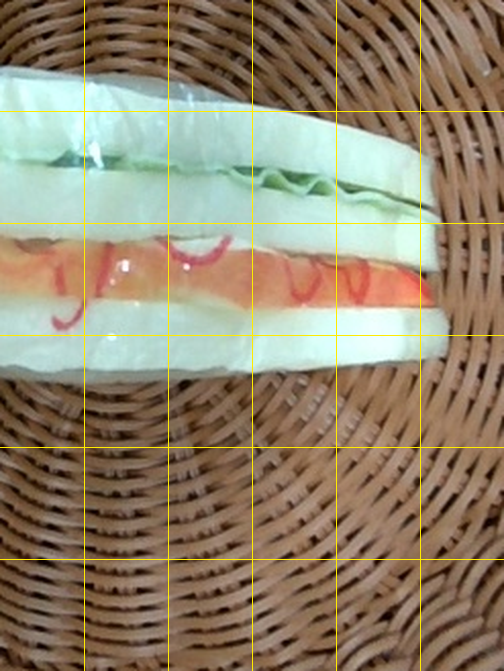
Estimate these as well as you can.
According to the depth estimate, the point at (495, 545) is 0.193m from the camera.
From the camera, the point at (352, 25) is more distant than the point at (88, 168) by 0.068m.
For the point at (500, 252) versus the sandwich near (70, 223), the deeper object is the point at (500, 252).
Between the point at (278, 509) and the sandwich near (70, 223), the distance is 0.107m.
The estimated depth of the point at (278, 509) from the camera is 0.208m.
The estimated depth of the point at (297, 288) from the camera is 0.152m.
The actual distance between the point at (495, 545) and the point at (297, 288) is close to 0.085m.
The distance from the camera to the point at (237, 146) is 0.146m.
